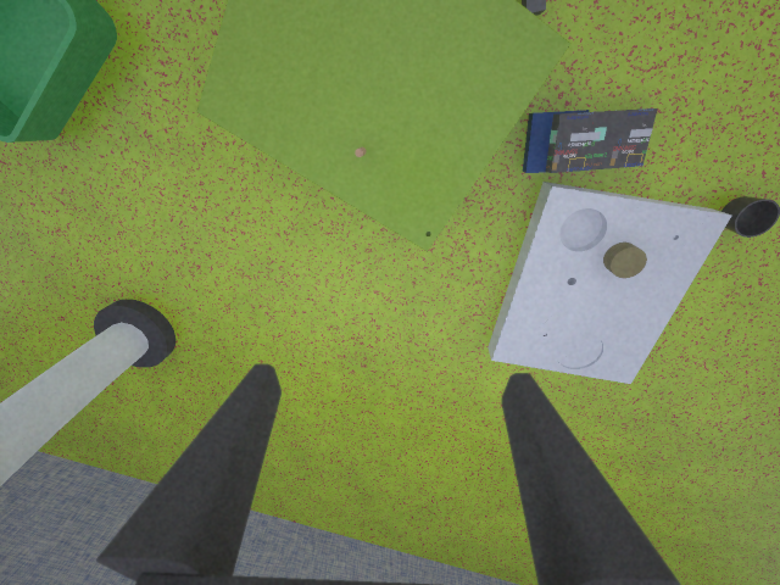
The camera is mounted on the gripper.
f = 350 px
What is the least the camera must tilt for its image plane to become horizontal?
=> 27 degrees
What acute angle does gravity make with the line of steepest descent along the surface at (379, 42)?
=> 90 degrees
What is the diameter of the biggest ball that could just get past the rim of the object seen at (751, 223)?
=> 3.0cm
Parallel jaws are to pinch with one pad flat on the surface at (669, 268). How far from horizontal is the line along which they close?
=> 90 degrees
